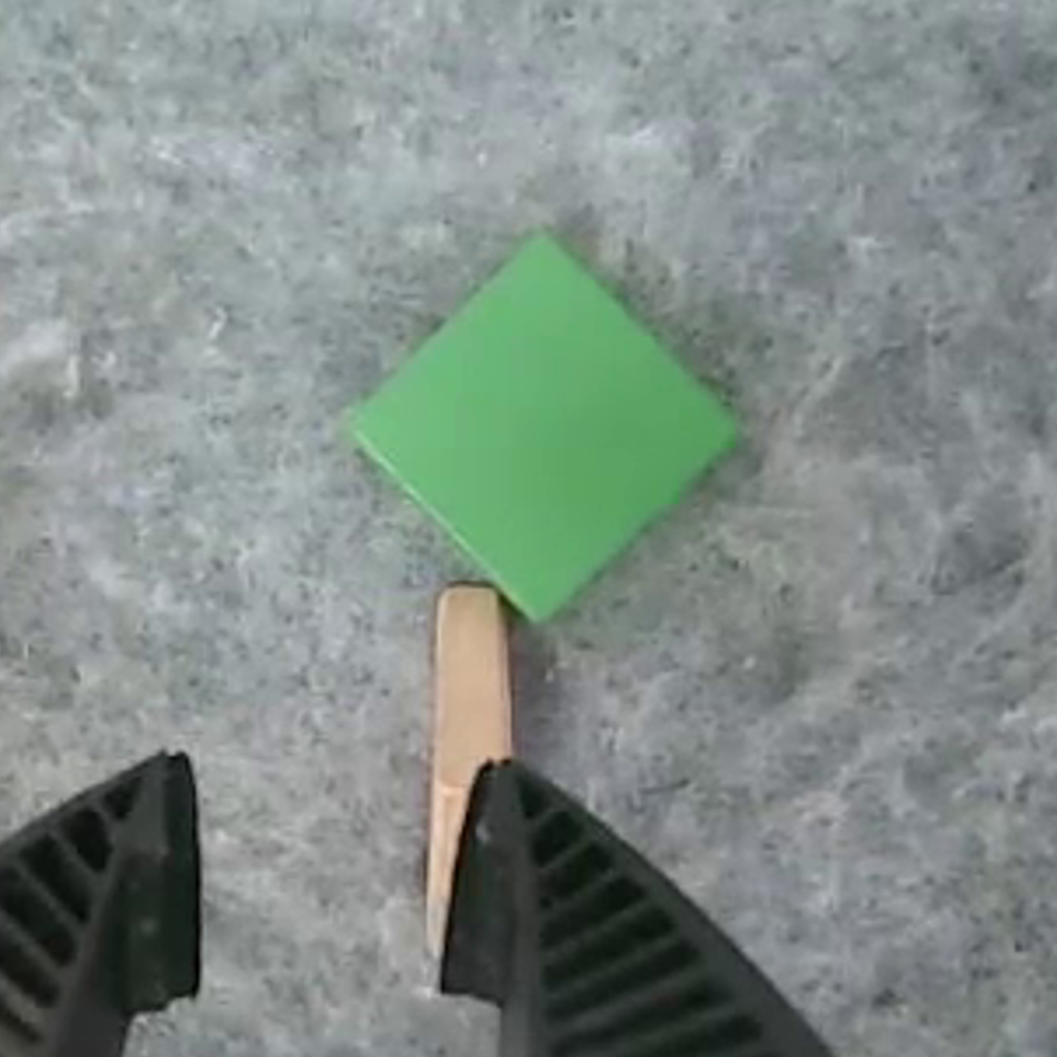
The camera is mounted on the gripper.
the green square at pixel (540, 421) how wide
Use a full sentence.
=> The estimated width of the green square at pixel (540, 421) is 36 mm.
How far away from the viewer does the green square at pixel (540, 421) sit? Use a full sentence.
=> The green square at pixel (540, 421) sits 198 mm from the camera.
